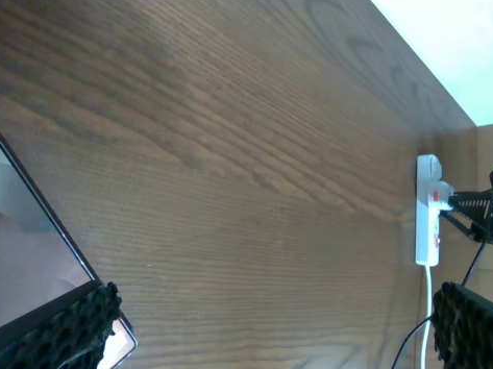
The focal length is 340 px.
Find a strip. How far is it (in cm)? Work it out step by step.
Pixel: (427, 208)
Edges: (427, 265), (429, 154)
Size in pixels = sqrt((429 - 427)^2 + (265 - 154)^2) = 111 px
Actual size ≈ 20.1 cm
Distance = focal length * actual size / size in pixels = 340 * 20.1 / 111 = 61.6 cm
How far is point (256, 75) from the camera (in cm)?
35.1
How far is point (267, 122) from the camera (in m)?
0.36
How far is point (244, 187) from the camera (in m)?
0.33
